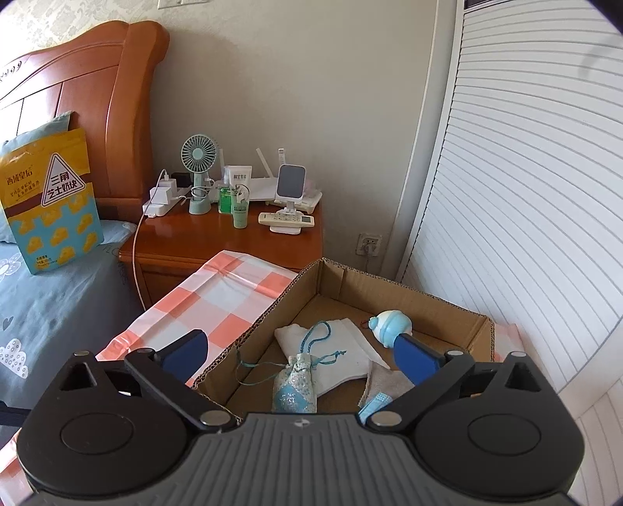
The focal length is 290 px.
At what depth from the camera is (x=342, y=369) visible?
11.01 inches

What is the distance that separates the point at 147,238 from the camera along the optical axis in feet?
2.02

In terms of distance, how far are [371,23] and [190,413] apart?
91.8cm

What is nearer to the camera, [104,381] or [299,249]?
[104,381]

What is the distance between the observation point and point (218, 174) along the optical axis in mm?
794

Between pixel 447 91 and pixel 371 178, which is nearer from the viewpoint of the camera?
pixel 447 91

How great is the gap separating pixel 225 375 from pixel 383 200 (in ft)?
2.65

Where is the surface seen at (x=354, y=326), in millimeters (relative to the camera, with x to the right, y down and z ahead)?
(64, 76, 357)

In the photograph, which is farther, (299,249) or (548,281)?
(299,249)

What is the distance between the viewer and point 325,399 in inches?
10.50

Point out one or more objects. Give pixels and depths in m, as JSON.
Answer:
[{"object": "white cloth", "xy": [350, 350], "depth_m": 0.316}, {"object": "blue brocade pouch", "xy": [294, 383], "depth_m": 0.246}]

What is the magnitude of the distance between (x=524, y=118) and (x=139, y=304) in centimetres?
97.4

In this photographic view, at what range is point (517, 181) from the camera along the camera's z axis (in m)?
0.41

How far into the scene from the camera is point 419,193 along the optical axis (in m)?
0.86

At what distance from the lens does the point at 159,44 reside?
1.763ft

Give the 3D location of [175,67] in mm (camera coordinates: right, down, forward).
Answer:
(-384, -597, 659)

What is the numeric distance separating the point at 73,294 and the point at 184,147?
447 mm

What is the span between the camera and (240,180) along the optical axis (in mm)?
614
